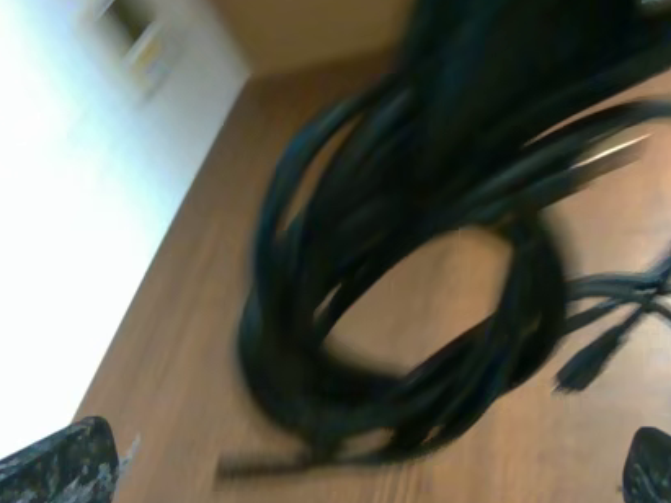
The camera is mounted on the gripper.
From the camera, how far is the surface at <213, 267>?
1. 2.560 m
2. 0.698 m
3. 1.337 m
2.
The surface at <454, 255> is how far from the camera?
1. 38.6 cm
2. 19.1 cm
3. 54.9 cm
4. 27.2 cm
3.
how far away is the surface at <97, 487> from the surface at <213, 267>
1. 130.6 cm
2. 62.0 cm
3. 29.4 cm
2.
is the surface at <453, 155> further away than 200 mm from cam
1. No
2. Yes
1.
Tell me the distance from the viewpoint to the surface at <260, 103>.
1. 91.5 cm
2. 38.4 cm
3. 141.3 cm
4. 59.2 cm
1.
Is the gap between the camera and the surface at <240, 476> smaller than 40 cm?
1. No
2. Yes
1.
